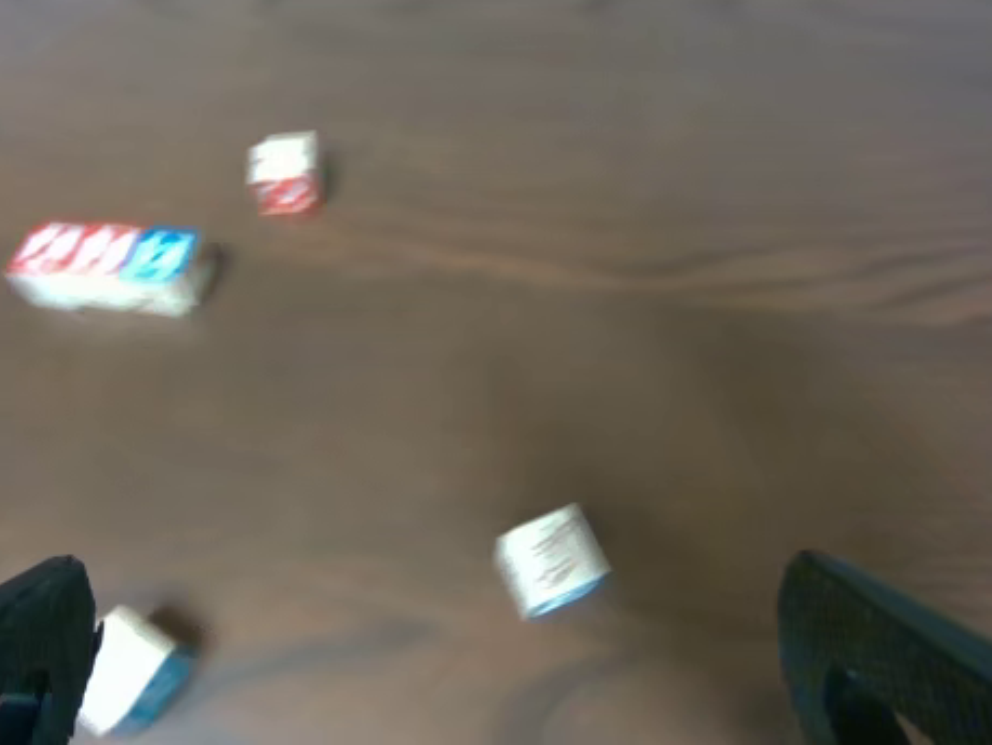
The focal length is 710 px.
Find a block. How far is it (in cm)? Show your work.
Position in the image: (284, 172)
Edges: (284, 135), (284, 213)
Size in the image = 213 − 135 = 78 px
Actual size ≈ 4.5 cm
Distance = focal length × actual size ÷ size in the image = 710 × 4.5 ÷ 78 = 41.0 cm
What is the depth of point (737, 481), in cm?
31.8
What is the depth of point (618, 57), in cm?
47.4
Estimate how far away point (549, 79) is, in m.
0.467
